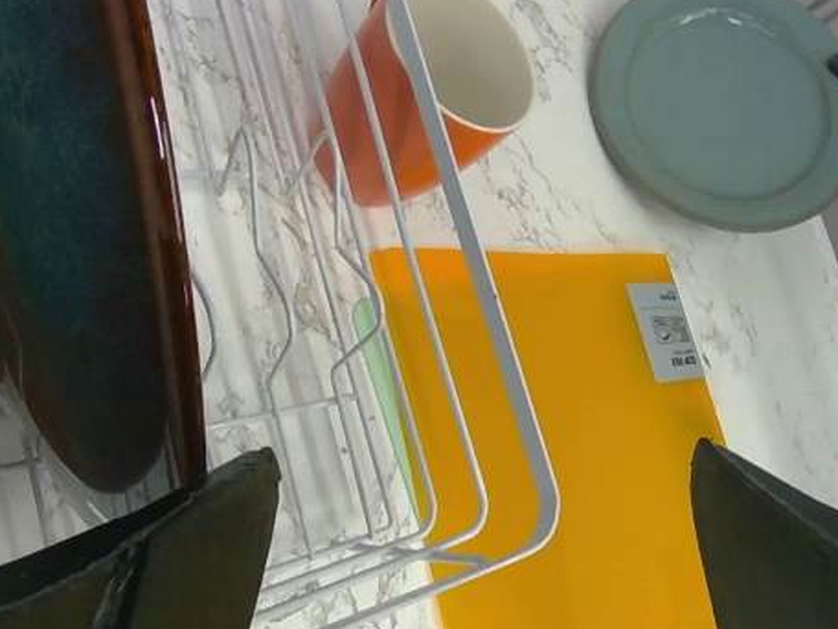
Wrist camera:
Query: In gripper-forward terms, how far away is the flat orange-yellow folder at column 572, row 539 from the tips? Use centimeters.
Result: 10.5 cm.
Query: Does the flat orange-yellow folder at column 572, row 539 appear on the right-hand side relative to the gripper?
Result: Yes.
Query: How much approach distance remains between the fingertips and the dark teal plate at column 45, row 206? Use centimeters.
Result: 2.0 cm.
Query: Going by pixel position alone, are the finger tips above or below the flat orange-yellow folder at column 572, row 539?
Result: Above.
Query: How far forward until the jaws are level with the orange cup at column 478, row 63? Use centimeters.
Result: 26.1 cm.
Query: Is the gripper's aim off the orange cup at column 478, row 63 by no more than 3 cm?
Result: No.
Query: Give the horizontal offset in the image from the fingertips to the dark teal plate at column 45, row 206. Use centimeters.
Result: Left by 7.5 cm.
